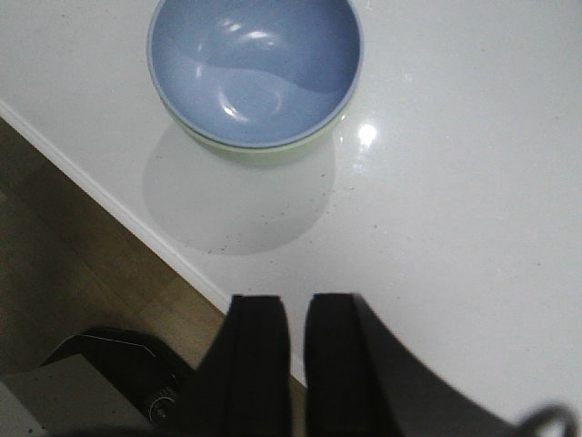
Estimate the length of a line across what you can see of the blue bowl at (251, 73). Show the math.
Real span ≈ 12.9 cm
Edges: (151, 74), (357, 74)
Span in the image = 357 - 151 = 206 px
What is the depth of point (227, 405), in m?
0.077
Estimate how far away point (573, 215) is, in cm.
31.7
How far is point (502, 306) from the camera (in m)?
0.293
